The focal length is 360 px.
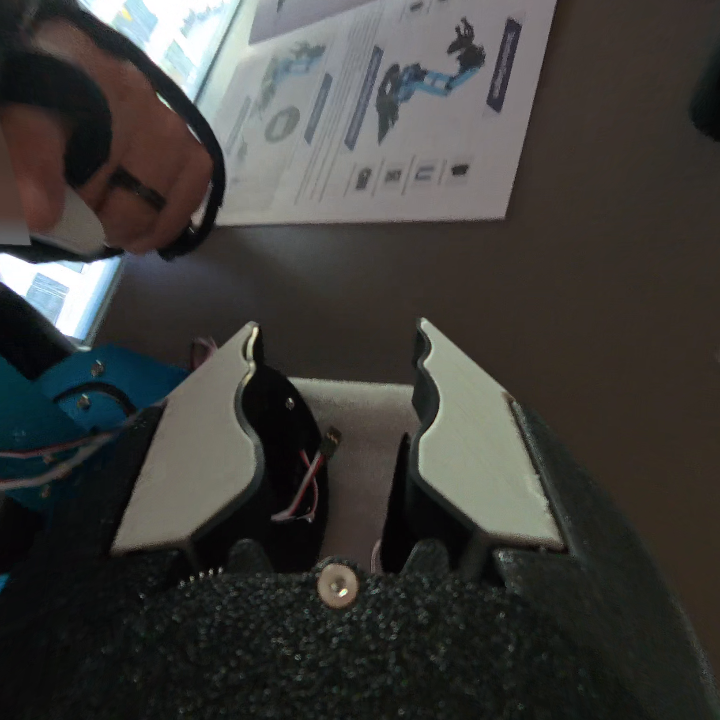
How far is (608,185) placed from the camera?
173mm

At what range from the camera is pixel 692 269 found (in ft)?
0.490

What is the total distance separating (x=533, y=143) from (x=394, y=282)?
10.3 centimetres

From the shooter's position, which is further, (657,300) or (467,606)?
(657,300)

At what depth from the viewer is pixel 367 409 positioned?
0.596ft

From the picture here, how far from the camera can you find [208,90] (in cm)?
36.2

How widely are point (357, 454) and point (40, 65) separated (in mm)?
179

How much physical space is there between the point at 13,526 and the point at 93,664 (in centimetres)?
9.2

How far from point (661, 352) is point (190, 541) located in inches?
6.77

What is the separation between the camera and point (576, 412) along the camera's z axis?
0.149 metres

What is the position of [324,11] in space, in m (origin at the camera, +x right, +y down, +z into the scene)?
(-0.032, -0.308, 0.311)

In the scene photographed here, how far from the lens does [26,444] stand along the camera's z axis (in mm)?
99

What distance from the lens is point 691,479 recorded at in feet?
0.425

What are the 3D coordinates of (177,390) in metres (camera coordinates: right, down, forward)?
(-0.049, 0.008, 0.093)

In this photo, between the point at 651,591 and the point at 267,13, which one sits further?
the point at 267,13

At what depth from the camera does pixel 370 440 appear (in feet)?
0.577

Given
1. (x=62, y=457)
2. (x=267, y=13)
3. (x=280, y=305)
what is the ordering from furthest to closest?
(x=267, y=13) > (x=280, y=305) > (x=62, y=457)

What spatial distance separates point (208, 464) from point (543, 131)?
0.748 ft

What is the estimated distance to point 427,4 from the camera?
259 mm

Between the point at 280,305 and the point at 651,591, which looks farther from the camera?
the point at 280,305

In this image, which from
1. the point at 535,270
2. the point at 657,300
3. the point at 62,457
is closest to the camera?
the point at 62,457

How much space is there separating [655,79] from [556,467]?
21.5 centimetres

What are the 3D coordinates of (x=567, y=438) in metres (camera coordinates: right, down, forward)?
(0.083, 0.031, 0.148)
